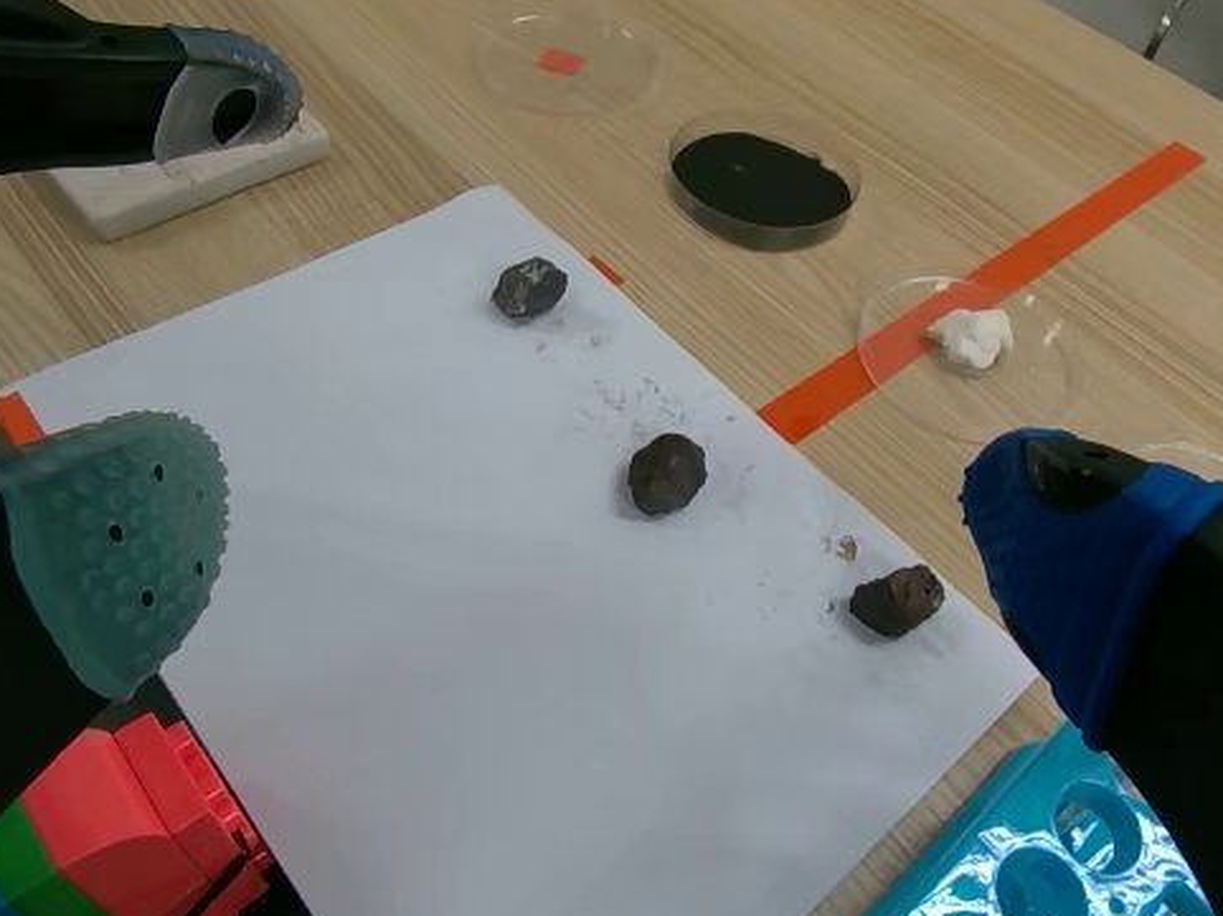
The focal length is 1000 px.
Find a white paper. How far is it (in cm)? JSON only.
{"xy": [559, 747], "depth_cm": 28.5}
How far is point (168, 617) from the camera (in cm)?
10.4
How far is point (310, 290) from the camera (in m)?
0.38
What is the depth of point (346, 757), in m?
0.28
